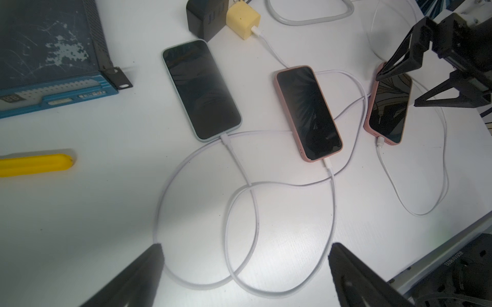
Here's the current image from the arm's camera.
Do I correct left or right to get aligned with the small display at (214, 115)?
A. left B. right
A
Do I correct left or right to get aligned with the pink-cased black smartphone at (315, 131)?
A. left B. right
B
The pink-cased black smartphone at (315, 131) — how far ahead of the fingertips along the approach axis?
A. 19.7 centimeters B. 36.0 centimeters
A
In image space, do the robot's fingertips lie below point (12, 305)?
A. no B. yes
A
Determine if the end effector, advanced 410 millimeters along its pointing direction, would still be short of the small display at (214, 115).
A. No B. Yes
A
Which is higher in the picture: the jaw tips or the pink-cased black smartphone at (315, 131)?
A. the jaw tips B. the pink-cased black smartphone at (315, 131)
B
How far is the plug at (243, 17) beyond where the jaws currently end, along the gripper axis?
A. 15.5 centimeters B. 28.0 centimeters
B
